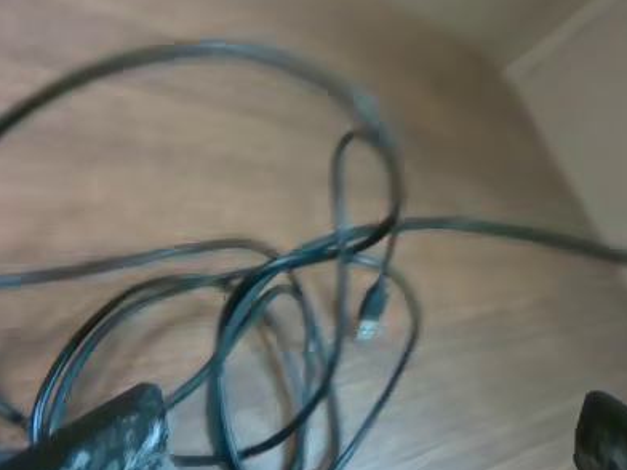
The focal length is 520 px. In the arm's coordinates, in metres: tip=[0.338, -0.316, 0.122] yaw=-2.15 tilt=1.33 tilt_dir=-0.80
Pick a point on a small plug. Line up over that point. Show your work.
Small plug: pixel (373, 302)
Spot straight below the gripper: below the image
Gap right in the image ≈ 0.106 m
Gap up in the image ≈ 0.152 m
Image right, in the arm's axes = (cos(yaw), sin(yaw)) = (cos(-2.15), sin(-2.15)) = (-0.547, -0.837)
Image up, in the arm's axes = (-sin(yaw), cos(yaw)) = (0.837, -0.547)
Move = gap right × image right + gap up × image up = 0.106 × (-0.547, -0.837) + 0.152 × (0.837, -0.547) = (0.069, -0.172) m
New position = tip + move = (0.338, -0.316) + (0.069, -0.172) = (0.407, -0.488) m
Distance to move = √(0.069² + (-0.172)²) = 0.185 m
Lined up before the move (within 0.02 m)? 0.185 ≥ 0.02, so no
